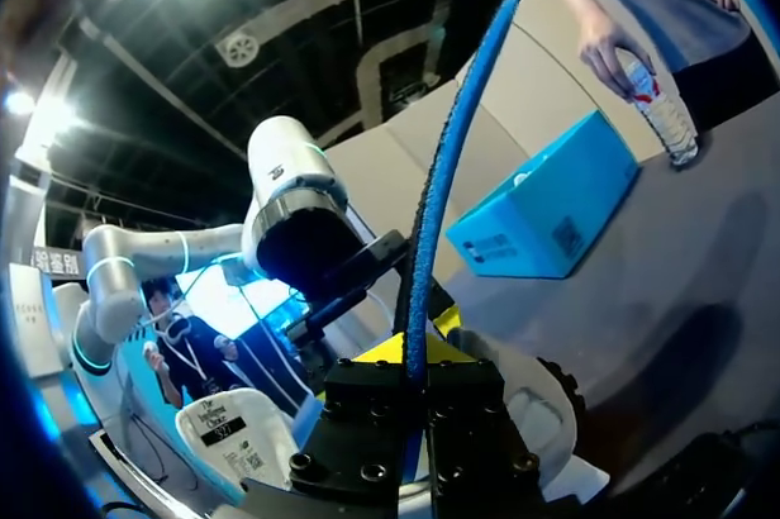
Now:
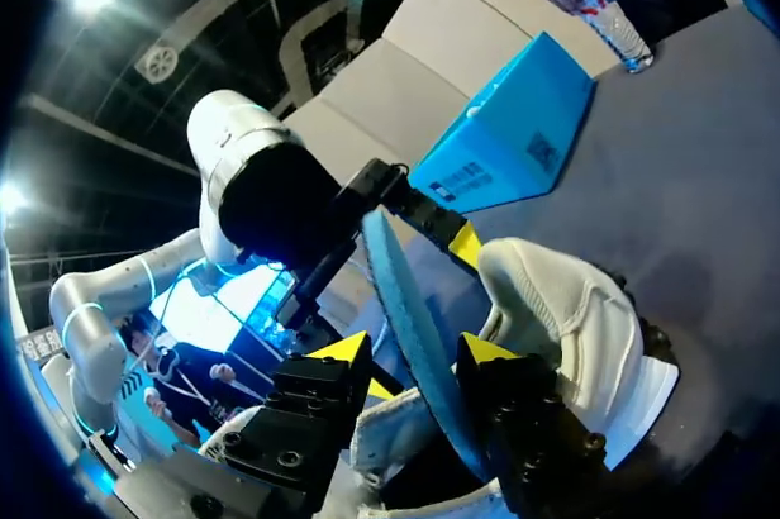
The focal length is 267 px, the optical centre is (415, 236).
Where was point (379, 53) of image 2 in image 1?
[450, 94]
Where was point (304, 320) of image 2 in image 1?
[307, 343]
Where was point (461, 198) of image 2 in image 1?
[488, 262]
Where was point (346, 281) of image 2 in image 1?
[367, 311]
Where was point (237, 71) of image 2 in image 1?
[313, 78]
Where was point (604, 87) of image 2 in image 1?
[646, 176]
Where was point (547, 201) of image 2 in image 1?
[560, 287]
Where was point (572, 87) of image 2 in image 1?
[615, 172]
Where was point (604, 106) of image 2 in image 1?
[640, 198]
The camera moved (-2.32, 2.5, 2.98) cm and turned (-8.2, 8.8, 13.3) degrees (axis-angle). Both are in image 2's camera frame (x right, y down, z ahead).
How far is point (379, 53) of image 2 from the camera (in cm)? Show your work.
Match in image 1: (450, 94)
Lens distortion: too large to triangulate
Depth by eye ≈ 190.7 cm
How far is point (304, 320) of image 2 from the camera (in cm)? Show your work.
Match in image 1: (307, 343)
Lens distortion: too large to triangulate
Depth by eye ≈ 15.9 cm
